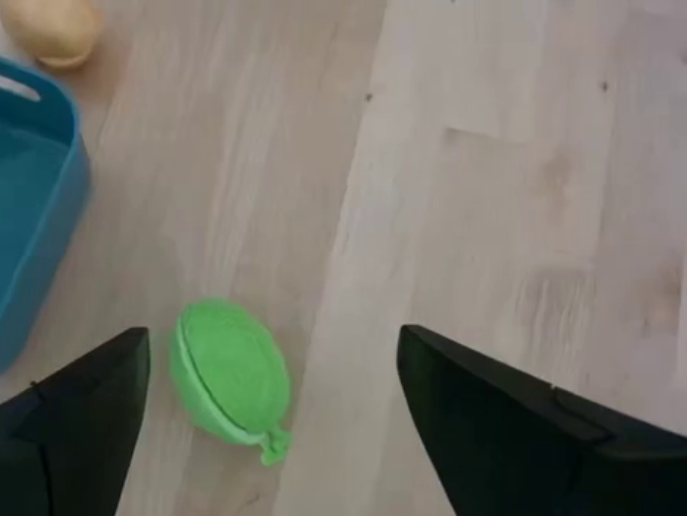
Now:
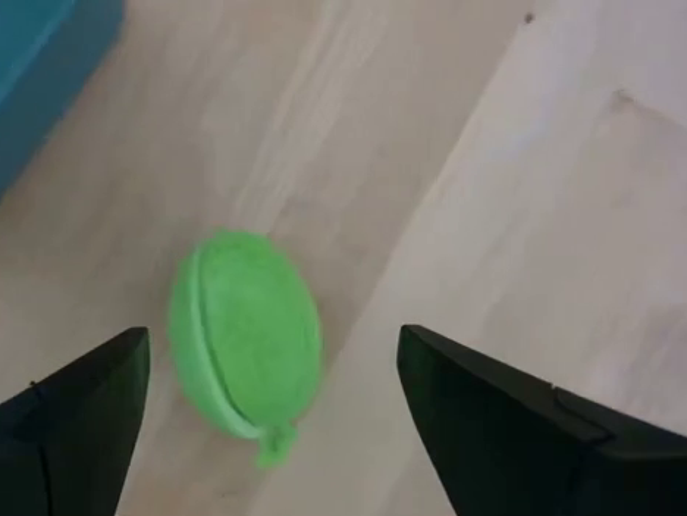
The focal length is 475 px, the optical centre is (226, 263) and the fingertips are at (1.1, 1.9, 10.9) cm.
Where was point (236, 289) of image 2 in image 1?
[211, 337]
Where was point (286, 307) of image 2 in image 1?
[249, 342]
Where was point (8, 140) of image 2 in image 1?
[35, 278]
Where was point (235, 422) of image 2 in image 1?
[235, 433]
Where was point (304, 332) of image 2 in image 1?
[267, 357]
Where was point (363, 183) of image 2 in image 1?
[286, 241]
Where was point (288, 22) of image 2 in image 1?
[204, 145]
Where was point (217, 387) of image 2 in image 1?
[217, 410]
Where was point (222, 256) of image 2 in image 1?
[195, 317]
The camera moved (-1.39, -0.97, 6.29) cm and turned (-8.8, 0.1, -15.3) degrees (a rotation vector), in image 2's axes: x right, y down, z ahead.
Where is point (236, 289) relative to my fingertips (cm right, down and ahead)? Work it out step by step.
In image 1: (211, 337)
Lens distortion: small
Without the rotation = (211, 337) rotated by (8.8, -0.1, 15.3) degrees = (201, 258)
Shift in x = 201 - 236 = -35 px
Pixels from centre = 201 - 226 = -25 px
Depth = (focal length · move right - pixels from centre · move ahead) / shift = (475 · (-1.39) - (-25) · 6.29) / (-35) = (-660.25 - (-157.25)) / (-35) = -503 / (-35) = 14.4 cm
Right of the camera = (x - centre x) · depth / focal length = (236 - 226) · 14.4 / 475 = 0.3 cm
Down from the camera = (y - centre y) · depth / focal length = (289 - 263) · 14.4 / 475 = 0.8 cm
From the fingertips = (right, down, depth) - fingertips = (0.3, 0.8, 14.4) - (1.1, 1.9, 10.9) = (-0.8, -1.1, 3.5) cm
Between the fingers? no
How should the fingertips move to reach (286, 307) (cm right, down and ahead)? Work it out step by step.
In image 1: (249, 342)
Lens distortion: small
Without the rotation = (249, 342) rotated by (8.8, -0.1, 15.3) degrees = (236, 272)
Shift in x = 236 - 286 = -50 px
Pixels from centre = 236 - 226 = 10 px
Depth = (focal length · move right - pixels from centre · move ahead) / shift = (475 · (-1.39) - 10 · 6.29) / (-50) = (-660.25 - 62.9) / (-50) = -723.15 / (-50) = 14.5 cm
Right of the camera = (x - centre x) · depth / focal length = (286 - 226) · 14.5 / 475 = 1.8 cm
Down from the camera = (y - centre y) · depth / focal length = (307 - 263) · 14.5 / 475 = 1.3 cm
From the fingertips = (right, down, depth) - fingertips = (1.8, 1.3, 14.5) - (1.1, 1.9, 10.9) = (0.7, -0.6, 3.6) cm
Between the fingers? no
